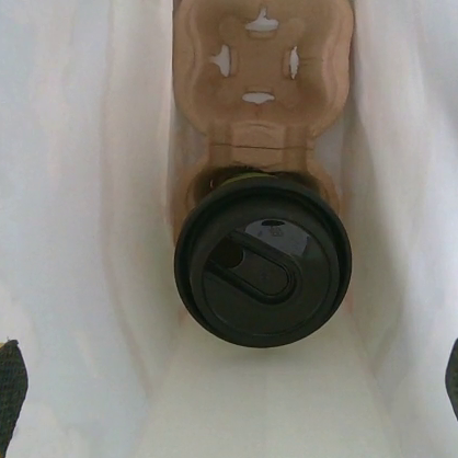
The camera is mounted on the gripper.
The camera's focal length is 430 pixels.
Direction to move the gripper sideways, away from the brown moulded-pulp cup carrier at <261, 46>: left.
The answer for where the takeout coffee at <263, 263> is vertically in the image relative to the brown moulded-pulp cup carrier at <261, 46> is down.
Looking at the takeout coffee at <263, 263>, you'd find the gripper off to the left in this shot.
